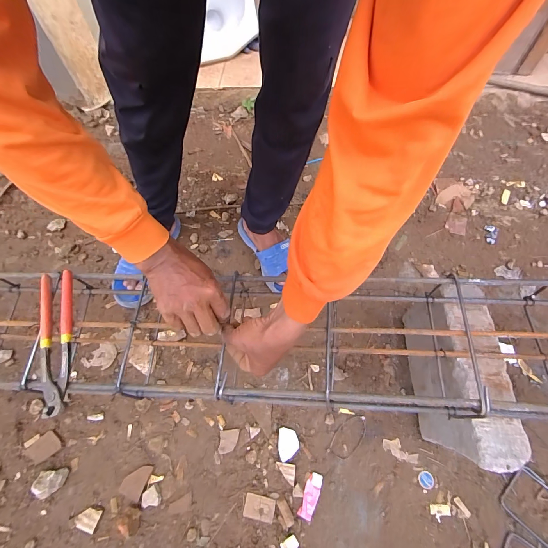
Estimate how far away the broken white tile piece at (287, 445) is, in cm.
57.7
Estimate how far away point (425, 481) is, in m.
0.542
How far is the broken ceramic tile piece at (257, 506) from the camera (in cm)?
53.4
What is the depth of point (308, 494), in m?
0.536
